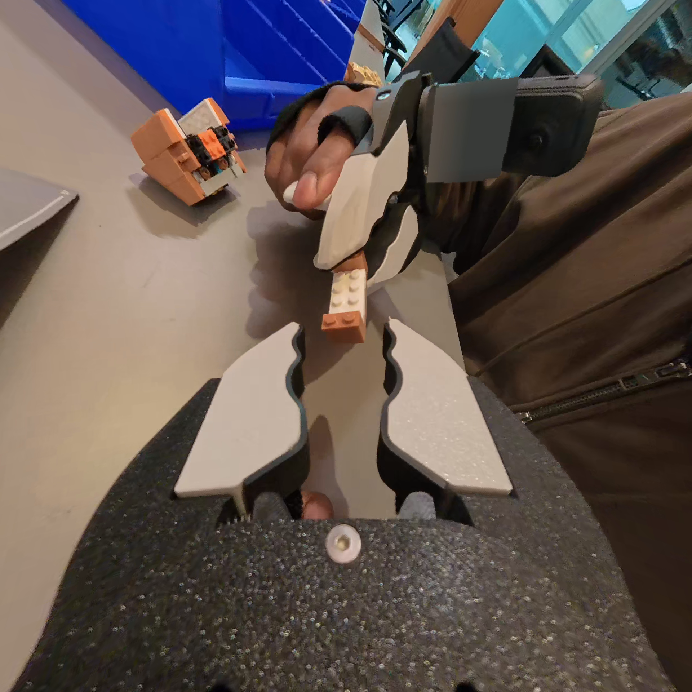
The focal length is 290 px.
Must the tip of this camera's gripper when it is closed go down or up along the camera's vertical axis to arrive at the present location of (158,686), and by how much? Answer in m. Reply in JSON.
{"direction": "down", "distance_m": 0.052}

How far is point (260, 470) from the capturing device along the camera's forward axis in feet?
0.21

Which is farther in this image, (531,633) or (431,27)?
(431,27)

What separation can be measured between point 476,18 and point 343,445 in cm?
180.0

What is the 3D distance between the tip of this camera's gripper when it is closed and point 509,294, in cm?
25.7

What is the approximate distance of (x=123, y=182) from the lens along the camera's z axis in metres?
0.20

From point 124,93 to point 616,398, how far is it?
456 mm

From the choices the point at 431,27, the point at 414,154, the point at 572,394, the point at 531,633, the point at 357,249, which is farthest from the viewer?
the point at 431,27

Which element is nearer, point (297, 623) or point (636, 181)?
point (297, 623)

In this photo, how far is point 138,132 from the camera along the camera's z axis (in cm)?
18.2

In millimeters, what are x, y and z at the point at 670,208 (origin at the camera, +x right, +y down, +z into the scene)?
(256, -108, 229)

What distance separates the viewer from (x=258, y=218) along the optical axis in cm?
25.6

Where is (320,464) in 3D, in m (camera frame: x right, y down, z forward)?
(-0.015, 0.073, 0.179)

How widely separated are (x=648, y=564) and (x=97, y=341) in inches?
13.51

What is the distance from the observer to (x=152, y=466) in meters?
0.07

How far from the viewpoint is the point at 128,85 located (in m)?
0.25

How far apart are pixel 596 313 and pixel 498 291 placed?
0.350 feet

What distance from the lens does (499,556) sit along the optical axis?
1.89 inches

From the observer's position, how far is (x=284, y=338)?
113 mm

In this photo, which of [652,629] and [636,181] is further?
[636,181]

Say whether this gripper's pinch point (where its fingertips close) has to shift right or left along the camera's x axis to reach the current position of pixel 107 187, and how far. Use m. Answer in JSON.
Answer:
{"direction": "left", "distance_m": 0.156}

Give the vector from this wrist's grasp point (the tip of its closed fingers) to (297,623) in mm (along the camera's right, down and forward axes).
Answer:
(-6, 49, -103)

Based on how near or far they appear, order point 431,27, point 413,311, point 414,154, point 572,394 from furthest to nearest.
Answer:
point 431,27
point 413,311
point 572,394
point 414,154

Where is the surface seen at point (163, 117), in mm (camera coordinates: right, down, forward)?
(-109, -137, 173)

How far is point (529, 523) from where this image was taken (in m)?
0.06

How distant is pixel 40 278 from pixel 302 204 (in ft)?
0.45

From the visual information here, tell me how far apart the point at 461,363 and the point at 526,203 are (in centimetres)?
18.6
